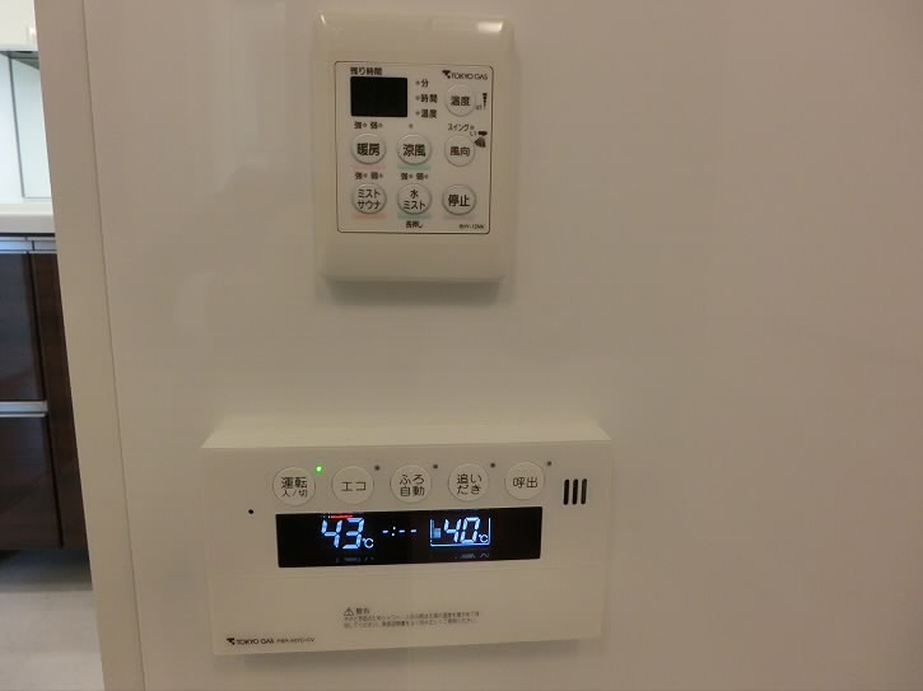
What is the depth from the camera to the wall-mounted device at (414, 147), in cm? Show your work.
Opposite edges: (414, 16), (414, 282)
Physical span across the view ≈ 12.8 cm
Span in the image = 282 - 16 = 266 px
Focal length ≈ 640 px
Distance = focal length · physical span / span in the image = 640 · 12.8 / 266 = 30.8 cm
